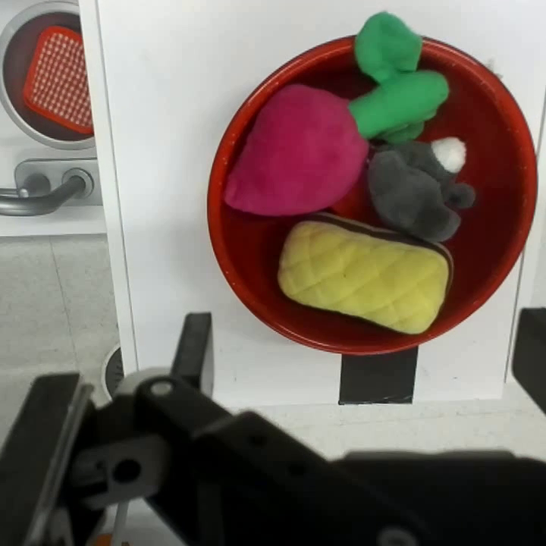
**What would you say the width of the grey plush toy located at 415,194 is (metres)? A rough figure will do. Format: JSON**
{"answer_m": 0.05}

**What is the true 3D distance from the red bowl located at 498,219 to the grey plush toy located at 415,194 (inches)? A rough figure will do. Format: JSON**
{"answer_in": 2}

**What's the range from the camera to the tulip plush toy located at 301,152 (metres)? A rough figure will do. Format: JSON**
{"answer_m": 0.25}

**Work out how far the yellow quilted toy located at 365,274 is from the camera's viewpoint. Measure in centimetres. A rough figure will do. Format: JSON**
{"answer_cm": 27}

